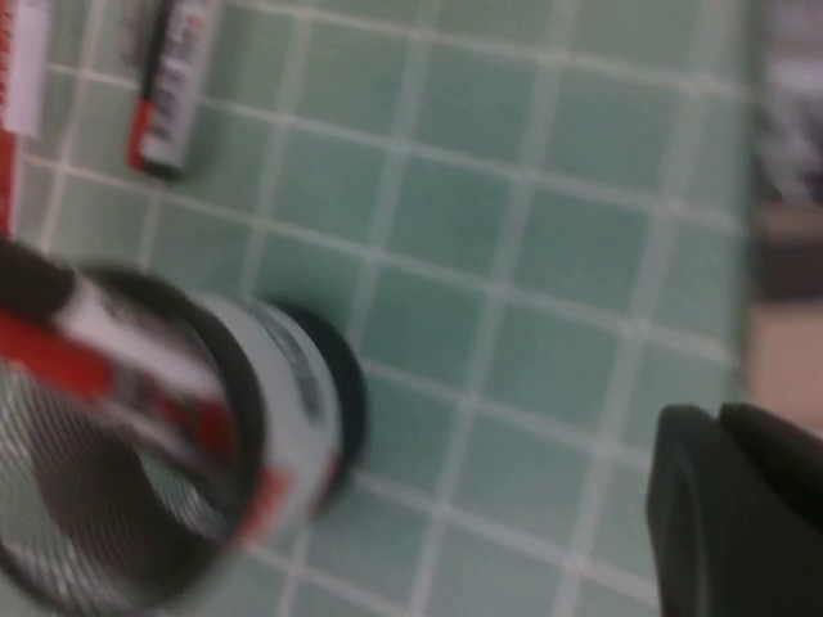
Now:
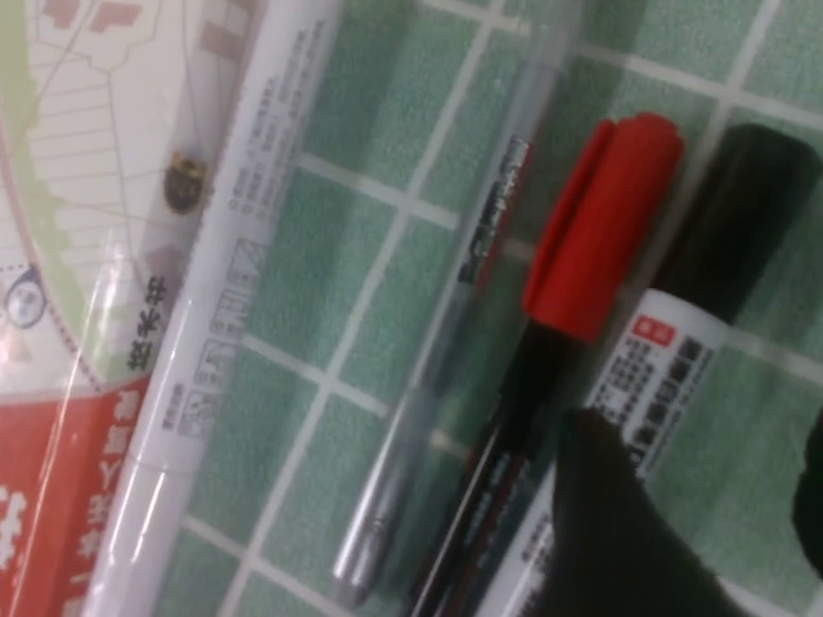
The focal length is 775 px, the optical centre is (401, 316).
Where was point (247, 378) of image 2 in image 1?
out of view
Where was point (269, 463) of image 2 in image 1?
[82, 26]
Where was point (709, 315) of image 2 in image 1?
out of view
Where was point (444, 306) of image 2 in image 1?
out of view
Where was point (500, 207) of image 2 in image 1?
out of view
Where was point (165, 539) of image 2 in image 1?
[33, 62]
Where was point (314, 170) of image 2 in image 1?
out of view
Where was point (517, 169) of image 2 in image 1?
out of view
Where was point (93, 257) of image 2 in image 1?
out of view
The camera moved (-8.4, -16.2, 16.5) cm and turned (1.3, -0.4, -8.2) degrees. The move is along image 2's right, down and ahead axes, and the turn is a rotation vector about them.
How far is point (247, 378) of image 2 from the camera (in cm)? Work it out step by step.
Same point in image 1: out of view, so can't triangulate
Estimated depth ≈ 16.7 cm
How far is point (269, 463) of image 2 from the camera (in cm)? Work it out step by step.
Same point in image 1: (82, 26)
Lens distortion: small
Without the rotation = (82, 26) rotated by (-1.3, 0.4, 8.2) degrees = (134, 5)
Parallax in y = 5 − 463 = -458 px
Pixels from centre = 5 − 316 = -311 px
Depth = (focal length × move down − pixels from centre × move ahead) ÷ parallax = (775 × (-16.2) − (-311) × 16.5) ÷ (-458) = (-12555 − (-5131.5)) ÷ (-458) = -7423.5 ÷ (-458) = 16.2 cm
